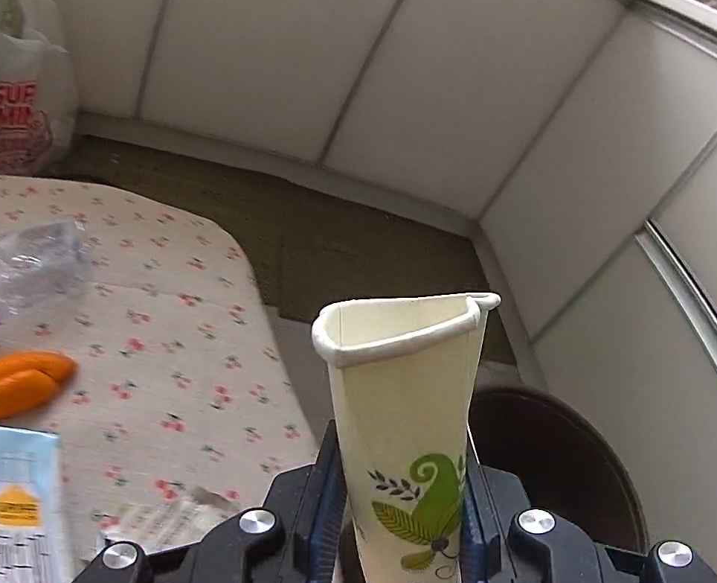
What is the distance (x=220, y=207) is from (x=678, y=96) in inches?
32.88

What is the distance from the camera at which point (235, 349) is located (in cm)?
33.6

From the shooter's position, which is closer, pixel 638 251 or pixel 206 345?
pixel 206 345

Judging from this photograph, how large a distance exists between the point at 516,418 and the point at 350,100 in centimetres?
67.3

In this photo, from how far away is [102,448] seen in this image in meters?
0.242

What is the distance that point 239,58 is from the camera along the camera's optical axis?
29.49 inches

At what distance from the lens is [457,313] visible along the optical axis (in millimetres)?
87

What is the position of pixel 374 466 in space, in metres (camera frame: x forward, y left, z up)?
(0.085, -0.003, -0.034)

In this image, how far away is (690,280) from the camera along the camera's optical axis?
1.632ft

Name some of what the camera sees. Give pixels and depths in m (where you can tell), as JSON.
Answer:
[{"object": "white shopping bag", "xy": [1, 77]}, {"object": "white cabinets", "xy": [392, 53], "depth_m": 0.766}, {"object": "dark brown bin", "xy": [563, 448], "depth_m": 0.402}, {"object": "floral table", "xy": [168, 367], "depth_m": 0.301}, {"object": "squashed paper cup", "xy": [406, 426], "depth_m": 0.081}, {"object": "milk carton", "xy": [19, 514]}]

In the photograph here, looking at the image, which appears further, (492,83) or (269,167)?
(269,167)

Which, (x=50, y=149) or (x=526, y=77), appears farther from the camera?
(x=526, y=77)

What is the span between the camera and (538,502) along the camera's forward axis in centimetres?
42.7

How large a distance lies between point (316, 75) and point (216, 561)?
85.6cm

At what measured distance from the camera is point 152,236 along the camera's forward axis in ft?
1.249

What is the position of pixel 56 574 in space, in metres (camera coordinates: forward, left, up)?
(0.156, 0.153, -0.132)

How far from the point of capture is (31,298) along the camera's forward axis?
0.286 meters

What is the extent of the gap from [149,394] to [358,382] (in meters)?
0.252
